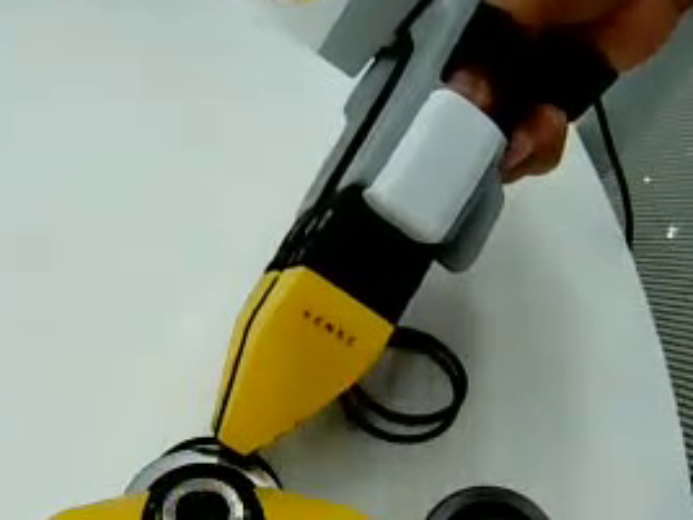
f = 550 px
Nearer to camera: the point at (552, 241), or the point at (345, 384)? Tell me briefly.
The point at (345, 384) is nearer the lens.
Depth to the point at (518, 239), please. Give it in metres. Tell me briefly.
Estimated at 0.265 m.
Find the depth of the point at (347, 86). Give it in metres. Tell me briefly.
Approximately 0.395 m.
Give the depth of the point at (608, 32) relative to the camera. Give it in metres. Tell me briefly.
Approximately 0.166 m.
i need the depth for the point at (378, 368)
Give it in metres. Tell me briefly.
0.190 m from the camera.
